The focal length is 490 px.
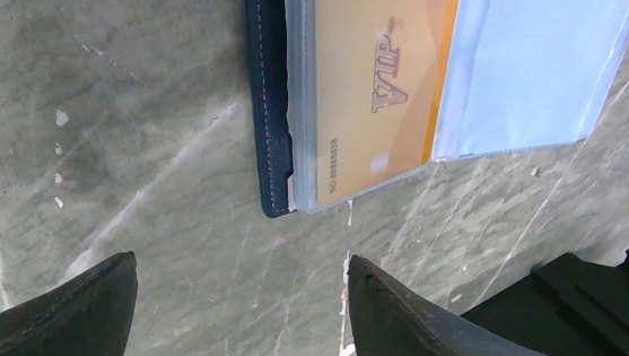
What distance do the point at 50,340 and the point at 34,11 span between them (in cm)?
8.4

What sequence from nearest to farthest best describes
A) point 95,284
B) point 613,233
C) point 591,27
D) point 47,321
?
point 47,321
point 95,284
point 591,27
point 613,233

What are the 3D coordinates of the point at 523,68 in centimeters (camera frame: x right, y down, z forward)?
(7.8, -4.1, 19.6)

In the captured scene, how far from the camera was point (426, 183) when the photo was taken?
23.6 centimetres

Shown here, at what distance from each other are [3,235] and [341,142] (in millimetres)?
117

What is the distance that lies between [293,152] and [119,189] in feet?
0.201

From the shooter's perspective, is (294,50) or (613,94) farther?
(613,94)

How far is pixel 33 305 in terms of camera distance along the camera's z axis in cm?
9.2

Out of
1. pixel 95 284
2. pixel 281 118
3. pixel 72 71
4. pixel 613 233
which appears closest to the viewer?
pixel 95 284

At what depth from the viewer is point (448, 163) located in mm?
236

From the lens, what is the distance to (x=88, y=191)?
0.152m

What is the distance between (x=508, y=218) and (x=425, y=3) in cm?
17.0

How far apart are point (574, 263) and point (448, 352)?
30.9 centimetres

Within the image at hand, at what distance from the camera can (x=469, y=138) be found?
21.1cm

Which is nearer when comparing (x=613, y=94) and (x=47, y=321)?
(x=47, y=321)

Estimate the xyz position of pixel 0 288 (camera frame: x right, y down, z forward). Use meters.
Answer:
(-0.108, 0.038, 0.155)

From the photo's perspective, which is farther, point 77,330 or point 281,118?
point 281,118

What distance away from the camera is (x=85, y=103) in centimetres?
13.7

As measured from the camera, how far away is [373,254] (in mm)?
248

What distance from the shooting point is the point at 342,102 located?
16.6cm

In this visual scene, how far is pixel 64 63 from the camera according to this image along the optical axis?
12.8cm

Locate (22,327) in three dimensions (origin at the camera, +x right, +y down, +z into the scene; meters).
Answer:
(-0.052, 0.027, 0.080)

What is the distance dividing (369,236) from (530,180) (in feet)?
0.336
